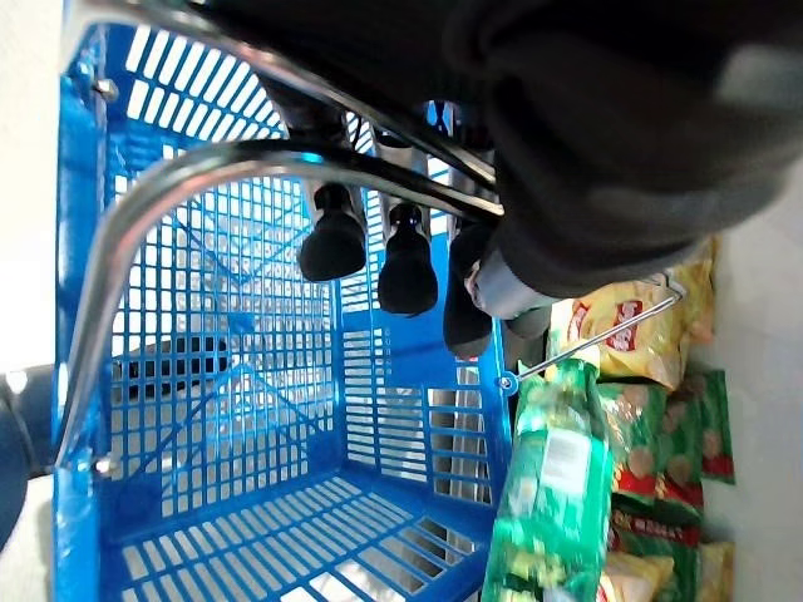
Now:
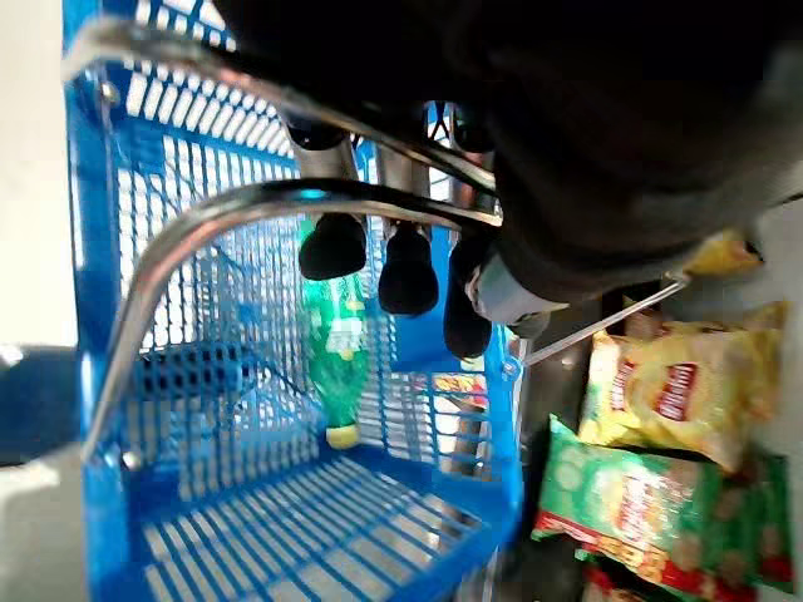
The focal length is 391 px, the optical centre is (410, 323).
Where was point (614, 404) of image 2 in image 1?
[571, 342]
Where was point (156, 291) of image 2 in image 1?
moved
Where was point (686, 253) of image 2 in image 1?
on the gripper
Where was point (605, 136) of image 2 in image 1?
on the gripper
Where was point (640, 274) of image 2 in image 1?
on the gripper
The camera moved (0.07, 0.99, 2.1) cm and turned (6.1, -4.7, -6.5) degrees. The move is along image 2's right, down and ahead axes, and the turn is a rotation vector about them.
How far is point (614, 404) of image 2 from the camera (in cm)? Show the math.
Match in image 1: (571, 342)
Lens distortion: small
Corrected for the turn = (571, 342) rotated by (-6.1, 4.7, 6.5) degrees = (607, 407)
Parallax in x = 607 - 614 = -7 px, too small to triangulate
Depth by eye ≈ 60.3 cm
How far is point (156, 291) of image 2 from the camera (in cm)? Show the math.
Match in image 1: it moved, so can't triangulate
Depth by eye ≈ 10.6 cm
